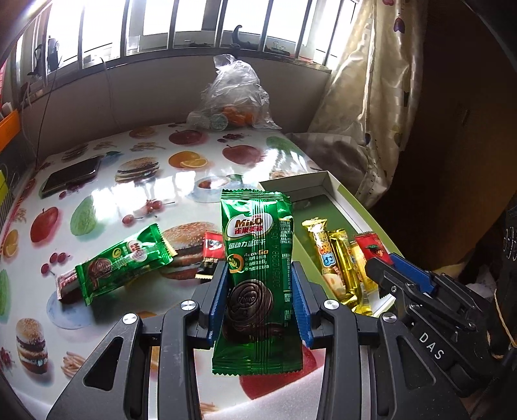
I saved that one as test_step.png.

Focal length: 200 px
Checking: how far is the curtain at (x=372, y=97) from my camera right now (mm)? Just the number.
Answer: 481
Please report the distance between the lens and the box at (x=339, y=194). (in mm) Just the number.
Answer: 332
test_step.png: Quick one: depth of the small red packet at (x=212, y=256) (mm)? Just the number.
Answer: 222
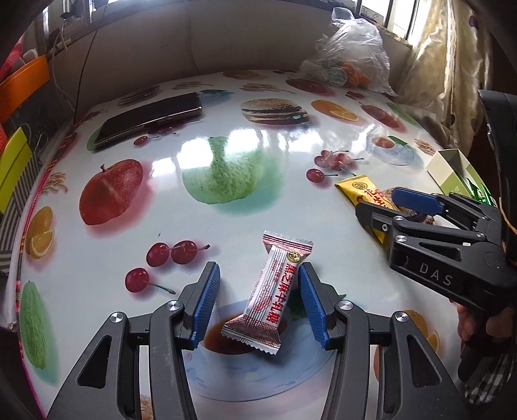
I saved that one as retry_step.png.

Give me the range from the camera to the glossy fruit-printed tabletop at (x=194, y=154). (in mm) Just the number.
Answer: 185
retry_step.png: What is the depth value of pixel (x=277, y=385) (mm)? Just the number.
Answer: 88
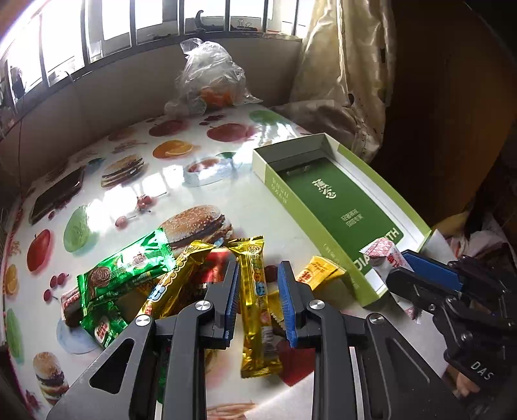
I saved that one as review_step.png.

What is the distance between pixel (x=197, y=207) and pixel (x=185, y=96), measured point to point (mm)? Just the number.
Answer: 327
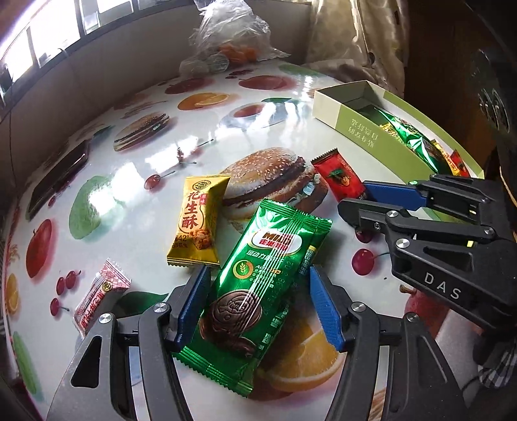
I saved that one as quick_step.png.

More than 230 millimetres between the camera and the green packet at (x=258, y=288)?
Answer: no
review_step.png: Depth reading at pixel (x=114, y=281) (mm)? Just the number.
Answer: 148
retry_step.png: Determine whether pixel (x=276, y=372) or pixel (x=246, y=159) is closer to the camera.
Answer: pixel (x=276, y=372)
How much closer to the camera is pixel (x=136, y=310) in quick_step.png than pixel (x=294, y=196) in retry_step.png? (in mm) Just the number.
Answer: 53
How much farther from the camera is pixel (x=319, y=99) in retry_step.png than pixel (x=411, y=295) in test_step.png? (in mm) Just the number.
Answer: 195
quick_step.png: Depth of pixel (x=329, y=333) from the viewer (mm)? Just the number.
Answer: 73
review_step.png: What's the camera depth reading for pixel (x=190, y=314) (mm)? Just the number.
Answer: 72
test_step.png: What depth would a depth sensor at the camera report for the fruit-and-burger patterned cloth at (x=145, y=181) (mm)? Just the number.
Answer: 309
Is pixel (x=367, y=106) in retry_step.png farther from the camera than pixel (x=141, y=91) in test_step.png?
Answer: no
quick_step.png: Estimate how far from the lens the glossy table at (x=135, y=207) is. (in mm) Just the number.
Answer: 157
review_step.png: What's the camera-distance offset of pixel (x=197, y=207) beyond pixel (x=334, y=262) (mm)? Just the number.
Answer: 51
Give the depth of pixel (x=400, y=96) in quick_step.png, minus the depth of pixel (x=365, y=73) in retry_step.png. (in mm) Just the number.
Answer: 137
